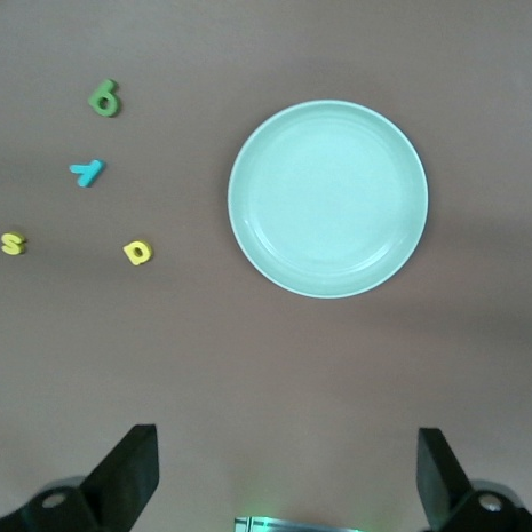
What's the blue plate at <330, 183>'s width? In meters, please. 0.197
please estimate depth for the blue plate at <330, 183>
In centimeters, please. 45.3
